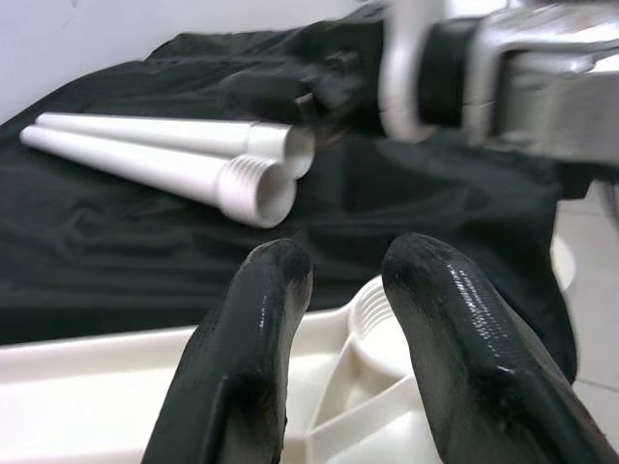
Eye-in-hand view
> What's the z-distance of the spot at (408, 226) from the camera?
27.6 centimeters
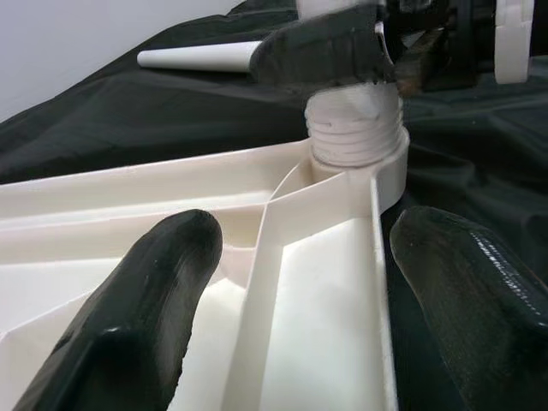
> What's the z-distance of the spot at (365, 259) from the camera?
17.8 centimeters
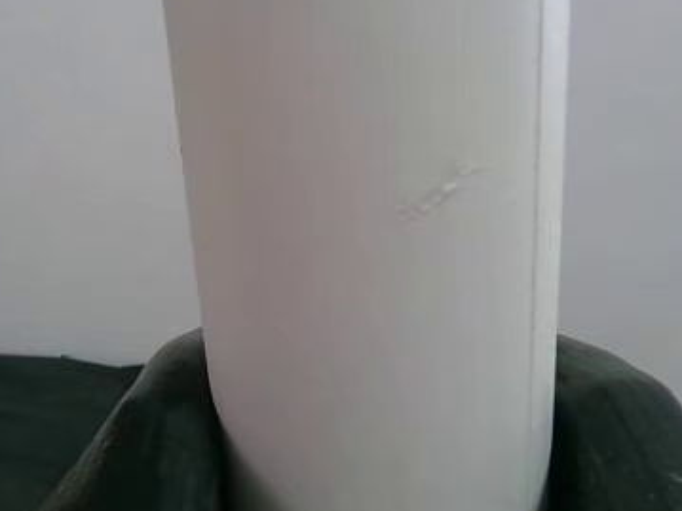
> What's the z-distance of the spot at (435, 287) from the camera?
6.1 centimeters
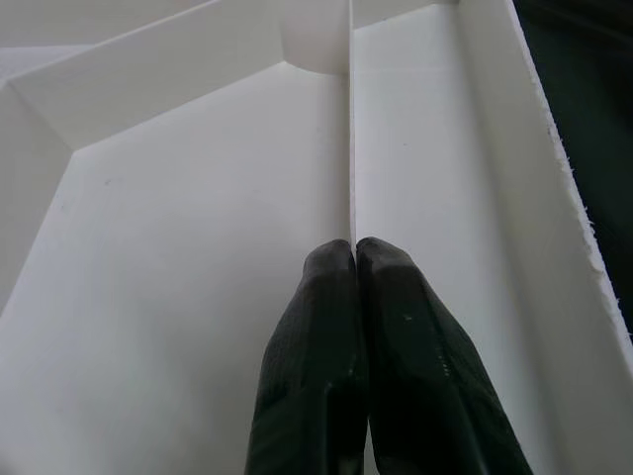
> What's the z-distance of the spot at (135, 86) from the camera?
18.9 centimeters
